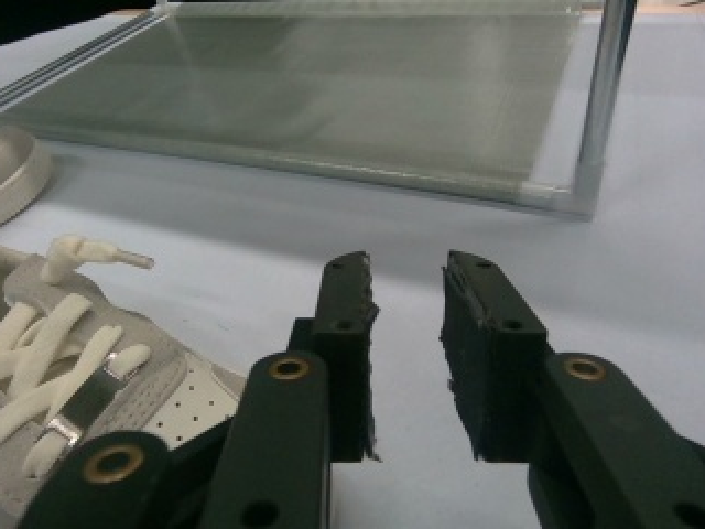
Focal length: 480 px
Between the surface at (1, 71) and the surface at (241, 89), the one lying at greater depth is the surface at (1, 71).
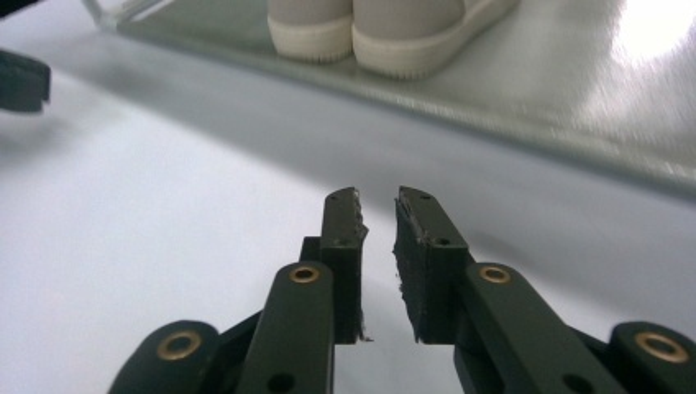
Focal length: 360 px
Between the surface at (27, 311) and the surface at (634, 276), the one lying at greater depth is the surface at (27, 311).
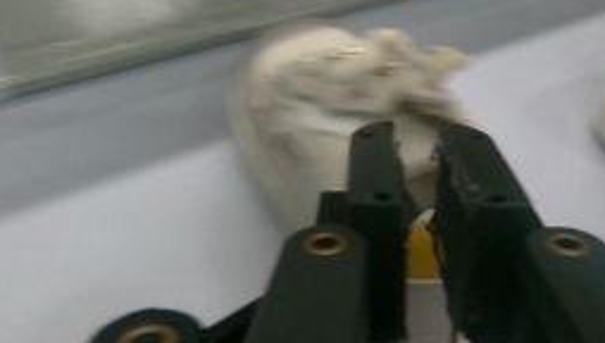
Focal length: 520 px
Between the surface at (389, 332) and the surface at (120, 91), the one lying at greater depth is the surface at (120, 91).
